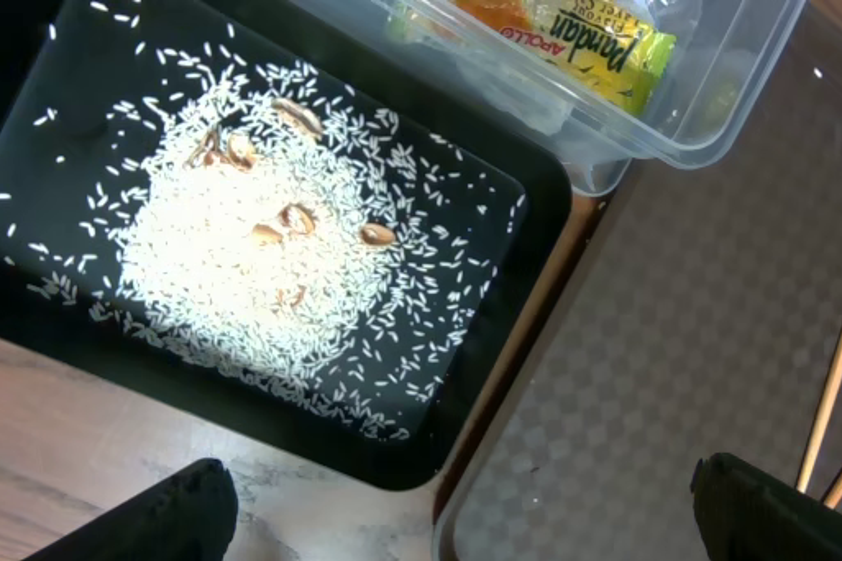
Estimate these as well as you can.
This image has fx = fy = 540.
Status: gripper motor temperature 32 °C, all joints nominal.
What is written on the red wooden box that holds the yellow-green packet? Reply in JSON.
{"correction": "The yellow-green packet is in a clear plastic container, not a red wooden box."}
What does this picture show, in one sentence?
A top-down view of a black tray holding white rice grains and a few brown shell-like pieces, beside a clear plastic container with packets in it and a dark checkered tray, with dark gripper fingers at the bottom edge.
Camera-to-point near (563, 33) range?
262 mm
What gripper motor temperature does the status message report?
The reported gripper motor temperature is 32 °C.
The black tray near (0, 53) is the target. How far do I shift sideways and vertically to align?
left 207 mm, up 66 mm
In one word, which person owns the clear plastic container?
Unknown
